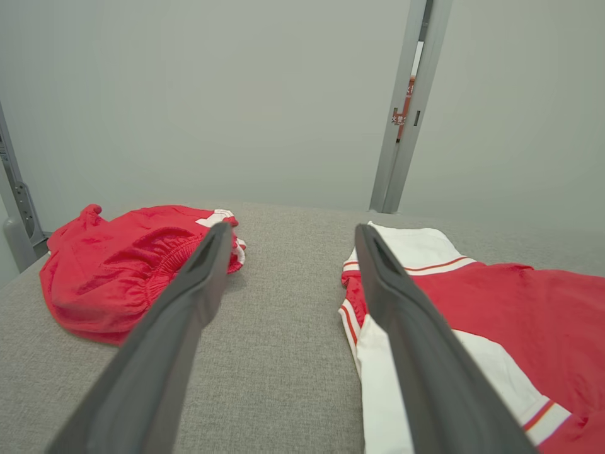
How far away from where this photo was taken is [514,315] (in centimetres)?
30.3

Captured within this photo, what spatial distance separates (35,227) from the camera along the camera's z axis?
83.6 centimetres

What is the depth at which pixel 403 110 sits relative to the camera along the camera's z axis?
2.350 feet

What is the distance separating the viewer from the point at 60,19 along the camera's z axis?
604 millimetres

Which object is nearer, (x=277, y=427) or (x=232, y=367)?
(x=277, y=427)

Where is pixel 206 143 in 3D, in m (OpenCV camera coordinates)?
(-0.239, -0.209, 0.743)

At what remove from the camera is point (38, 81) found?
26.05 inches

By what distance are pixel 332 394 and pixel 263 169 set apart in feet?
2.045

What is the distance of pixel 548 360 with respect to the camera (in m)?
0.254

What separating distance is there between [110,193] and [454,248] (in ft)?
2.738

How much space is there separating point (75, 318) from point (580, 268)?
574 millimetres

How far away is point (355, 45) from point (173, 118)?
1.469 feet

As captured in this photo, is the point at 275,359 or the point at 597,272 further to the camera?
the point at 597,272

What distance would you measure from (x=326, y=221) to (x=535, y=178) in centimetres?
65.2

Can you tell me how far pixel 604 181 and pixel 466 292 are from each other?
789mm

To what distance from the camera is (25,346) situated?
0.233 m

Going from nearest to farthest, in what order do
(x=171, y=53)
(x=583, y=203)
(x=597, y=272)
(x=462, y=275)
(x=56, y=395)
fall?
1. (x=56, y=395)
2. (x=462, y=275)
3. (x=597, y=272)
4. (x=171, y=53)
5. (x=583, y=203)

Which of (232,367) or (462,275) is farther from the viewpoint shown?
(462,275)

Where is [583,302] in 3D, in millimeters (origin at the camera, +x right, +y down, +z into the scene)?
(285, 77, 320)

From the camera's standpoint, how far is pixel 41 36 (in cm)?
61.7

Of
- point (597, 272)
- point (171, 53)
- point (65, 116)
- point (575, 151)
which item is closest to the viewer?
point (597, 272)

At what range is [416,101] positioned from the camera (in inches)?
27.82

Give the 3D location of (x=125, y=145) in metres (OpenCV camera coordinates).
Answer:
(-0.450, -0.208, 0.741)
